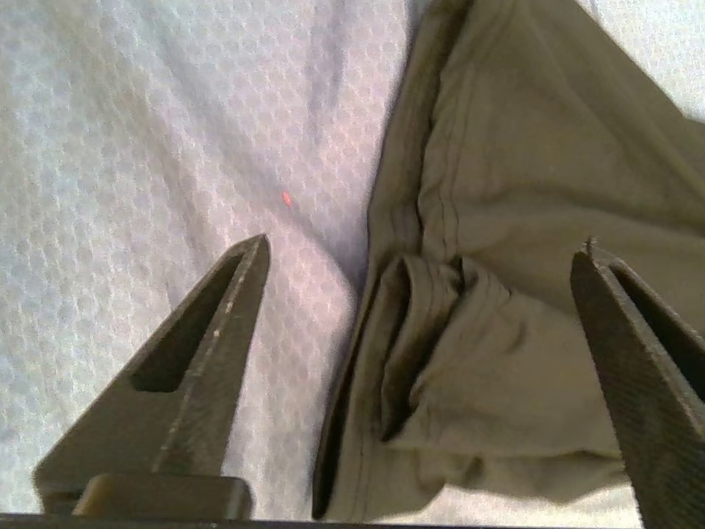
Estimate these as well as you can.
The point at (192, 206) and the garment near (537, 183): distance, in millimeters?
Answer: roughly 164 millimeters
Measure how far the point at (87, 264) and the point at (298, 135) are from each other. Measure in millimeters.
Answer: roughly 94 millimeters
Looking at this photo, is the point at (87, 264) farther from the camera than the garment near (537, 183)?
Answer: no
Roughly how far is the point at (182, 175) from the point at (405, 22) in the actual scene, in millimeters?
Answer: roughly 114 millimeters
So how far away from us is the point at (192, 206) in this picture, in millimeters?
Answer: roughly 171 millimeters
